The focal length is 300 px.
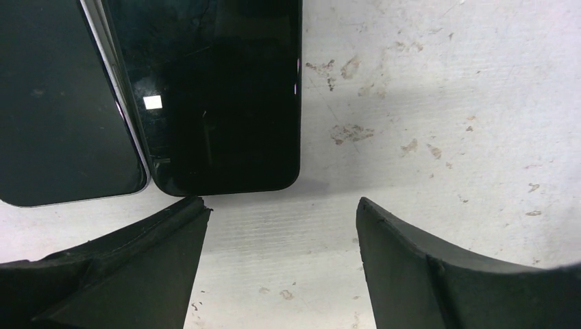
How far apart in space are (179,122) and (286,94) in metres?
0.05

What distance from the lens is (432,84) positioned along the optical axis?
14.2 cm

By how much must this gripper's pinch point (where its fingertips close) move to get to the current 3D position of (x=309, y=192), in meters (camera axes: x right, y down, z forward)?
(0.016, -0.004, 0.016)

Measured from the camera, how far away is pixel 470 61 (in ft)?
0.45

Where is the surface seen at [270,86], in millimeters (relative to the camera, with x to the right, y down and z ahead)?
(-8, -35, 129)

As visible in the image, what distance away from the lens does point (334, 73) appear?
134 millimetres

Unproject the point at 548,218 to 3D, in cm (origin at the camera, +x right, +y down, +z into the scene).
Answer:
(17.7, 3.4, 20.0)

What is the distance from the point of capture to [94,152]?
0.432 ft

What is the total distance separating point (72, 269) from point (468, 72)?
16.7 cm

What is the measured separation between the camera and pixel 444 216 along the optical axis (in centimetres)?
18.7

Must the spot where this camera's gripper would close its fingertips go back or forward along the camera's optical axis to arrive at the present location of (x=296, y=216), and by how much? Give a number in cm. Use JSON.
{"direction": "forward", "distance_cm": 2.3}

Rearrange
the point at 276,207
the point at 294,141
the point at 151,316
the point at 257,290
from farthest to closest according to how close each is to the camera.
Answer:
1. the point at 257,290
2. the point at 276,207
3. the point at 294,141
4. the point at 151,316

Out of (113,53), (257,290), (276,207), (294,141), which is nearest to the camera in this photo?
(113,53)

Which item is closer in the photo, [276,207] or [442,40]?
[442,40]

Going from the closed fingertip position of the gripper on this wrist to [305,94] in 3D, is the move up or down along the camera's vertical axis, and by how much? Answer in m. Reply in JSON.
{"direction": "up", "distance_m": 0.051}

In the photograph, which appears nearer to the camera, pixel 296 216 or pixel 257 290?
pixel 296 216

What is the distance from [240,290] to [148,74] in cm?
14.6

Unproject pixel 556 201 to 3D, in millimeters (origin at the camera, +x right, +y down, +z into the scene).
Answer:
(176, 22, 193)

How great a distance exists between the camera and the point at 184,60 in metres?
0.12

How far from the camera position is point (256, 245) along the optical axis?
180 millimetres

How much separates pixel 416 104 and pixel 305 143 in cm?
5.8

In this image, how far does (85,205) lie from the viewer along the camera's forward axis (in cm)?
15.2

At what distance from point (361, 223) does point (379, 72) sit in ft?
0.23

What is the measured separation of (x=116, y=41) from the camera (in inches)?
4.33

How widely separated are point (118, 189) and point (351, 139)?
11.8 centimetres

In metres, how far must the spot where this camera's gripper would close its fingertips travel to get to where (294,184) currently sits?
0.02

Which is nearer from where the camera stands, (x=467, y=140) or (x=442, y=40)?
(x=442, y=40)
